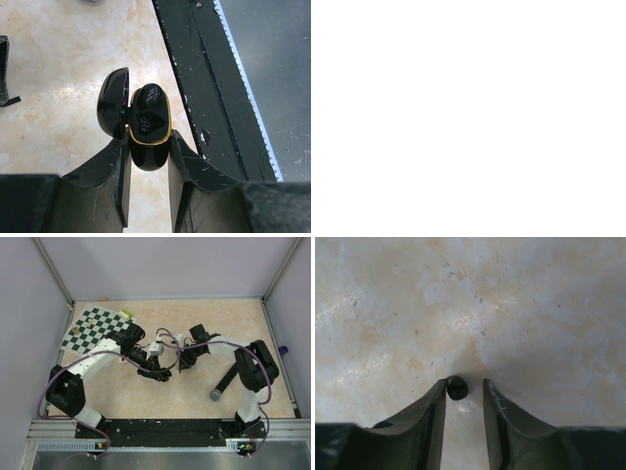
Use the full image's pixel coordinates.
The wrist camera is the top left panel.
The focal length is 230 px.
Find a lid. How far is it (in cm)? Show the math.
Location: (113, 102)
Edge pixels: (97, 103), (127, 103)
Size in the image = 127 - 97 = 30 px
Real size: about 1.6 cm
Distance = focal length * real size / size in the image = 230 * 1.6 / 30 = 12.3 cm
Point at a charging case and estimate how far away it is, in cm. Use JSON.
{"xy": [148, 150], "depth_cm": 11.4}
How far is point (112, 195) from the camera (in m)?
0.074
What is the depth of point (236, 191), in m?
0.034
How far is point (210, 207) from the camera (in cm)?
4.7
